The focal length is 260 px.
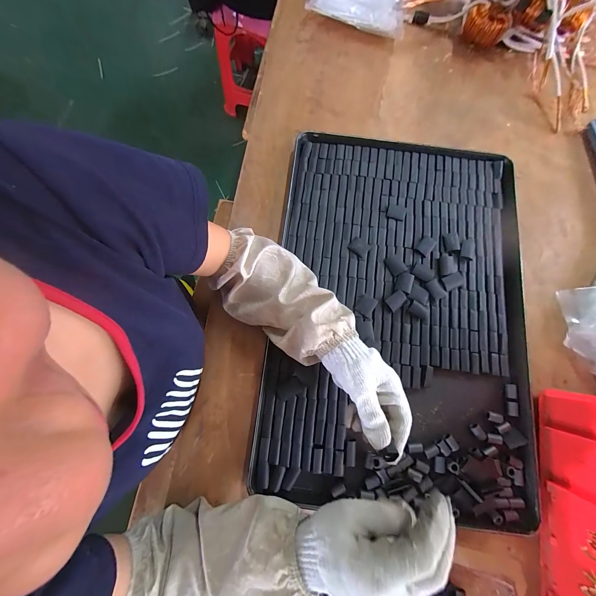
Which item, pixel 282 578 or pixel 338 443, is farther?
pixel 338 443

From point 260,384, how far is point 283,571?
19.8cm

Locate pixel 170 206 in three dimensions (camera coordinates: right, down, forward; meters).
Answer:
(-0.122, -0.087, 0.245)

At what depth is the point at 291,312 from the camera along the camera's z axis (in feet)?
1.080

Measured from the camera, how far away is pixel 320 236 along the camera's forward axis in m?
0.435

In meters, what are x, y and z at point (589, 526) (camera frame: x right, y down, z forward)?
(0.349, 0.274, 0.309)

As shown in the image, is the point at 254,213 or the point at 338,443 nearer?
the point at 338,443

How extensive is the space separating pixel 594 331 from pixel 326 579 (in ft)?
1.660

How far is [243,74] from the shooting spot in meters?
1.445

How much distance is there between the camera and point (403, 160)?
1.561 ft

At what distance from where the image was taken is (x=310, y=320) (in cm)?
30.1

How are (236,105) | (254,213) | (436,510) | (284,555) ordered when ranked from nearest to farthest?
(436,510) → (284,555) → (254,213) → (236,105)

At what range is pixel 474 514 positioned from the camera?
1.150ft

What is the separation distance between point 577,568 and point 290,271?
1.664 ft

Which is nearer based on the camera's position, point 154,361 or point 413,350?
point 154,361

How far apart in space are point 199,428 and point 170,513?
97 mm

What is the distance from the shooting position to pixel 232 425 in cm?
37.8

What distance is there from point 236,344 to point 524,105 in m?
0.729

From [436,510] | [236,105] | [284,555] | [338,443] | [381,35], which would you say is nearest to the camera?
[436,510]

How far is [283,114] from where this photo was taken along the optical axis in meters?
0.506

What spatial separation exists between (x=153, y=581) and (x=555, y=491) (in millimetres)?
503

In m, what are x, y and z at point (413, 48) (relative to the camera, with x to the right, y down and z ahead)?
(0.246, -0.530, 0.548)

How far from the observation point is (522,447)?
1.215 feet
